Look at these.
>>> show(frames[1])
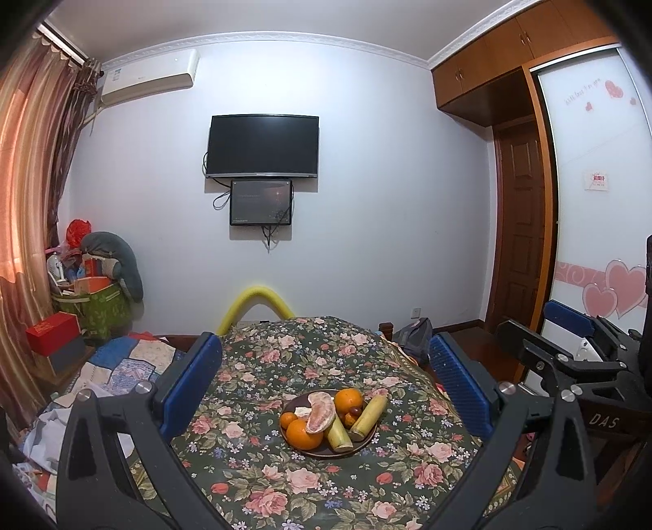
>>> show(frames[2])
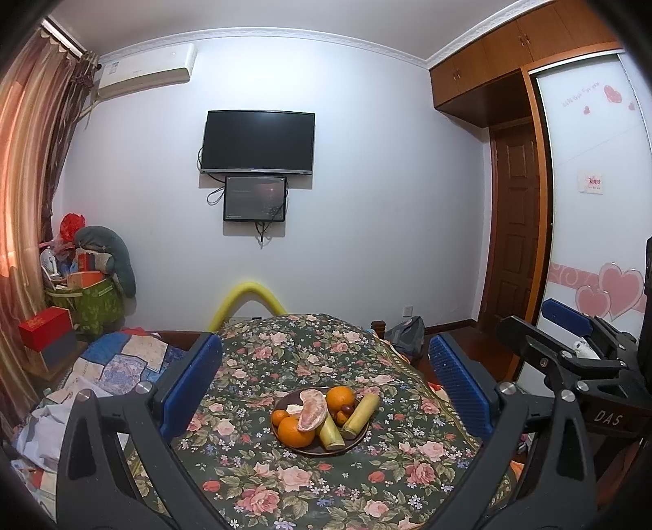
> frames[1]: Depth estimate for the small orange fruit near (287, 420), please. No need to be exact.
401 millimetres.
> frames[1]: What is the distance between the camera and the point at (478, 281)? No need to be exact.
2116 millimetres.
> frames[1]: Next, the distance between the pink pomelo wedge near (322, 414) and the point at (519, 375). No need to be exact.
1400 millimetres.
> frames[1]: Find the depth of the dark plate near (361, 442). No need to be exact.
374 millimetres.
